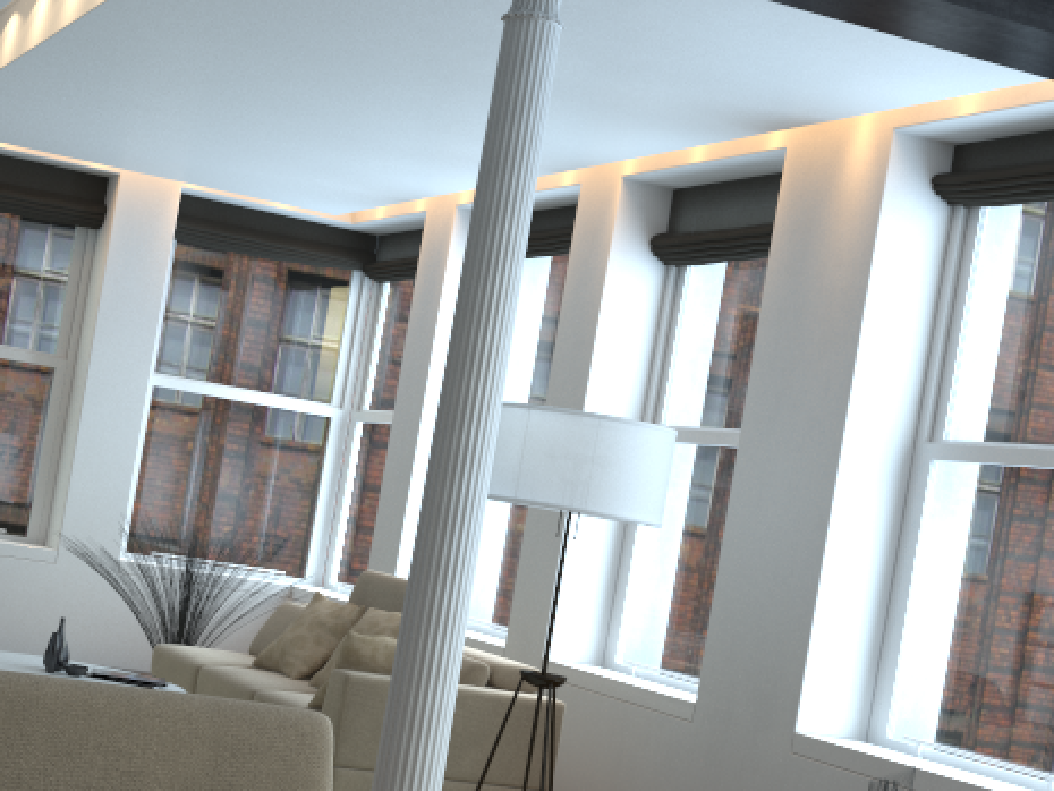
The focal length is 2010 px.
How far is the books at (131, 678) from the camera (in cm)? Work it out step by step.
Edge pixels: (73, 669), (177, 686)
Real span ≈ 42.1 cm
Span in pixels = √((177 - 73)² + (686 - 669)²) = 105 px
Depth = focal length · real span / span in pixels = 2010 · 42.1 / 105 = 805.9 cm
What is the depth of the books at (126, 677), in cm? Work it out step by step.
Edge pixels: (88, 671), (175, 685)
Real span ≈ 35.6 cm
Span in pixels = √((175 - 88)² + (685 - 671)²) = 88 px
Depth = focal length · real span / span in pixels = 2010 · 35.6 / 88 = 813.1 cm
